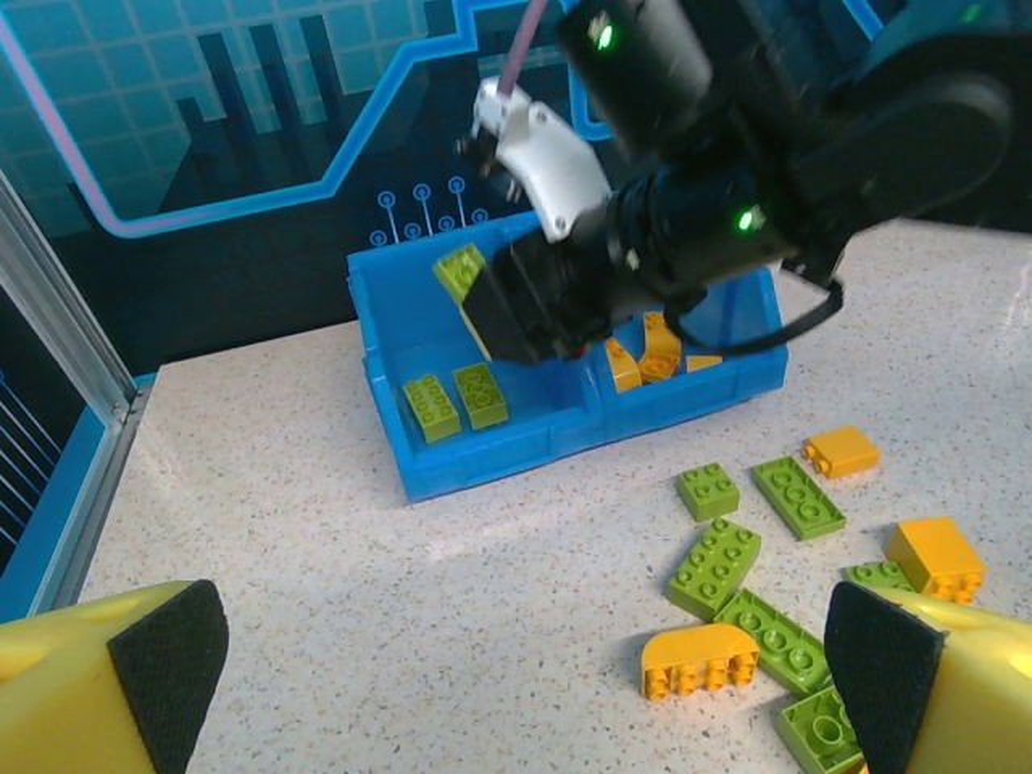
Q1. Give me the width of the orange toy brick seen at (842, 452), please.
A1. approximately 4.5 cm

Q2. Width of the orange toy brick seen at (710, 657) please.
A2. approximately 3.4 cm

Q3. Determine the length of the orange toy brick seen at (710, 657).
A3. approximately 6.2 cm

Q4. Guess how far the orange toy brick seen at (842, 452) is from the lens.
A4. approximately 45.0 cm

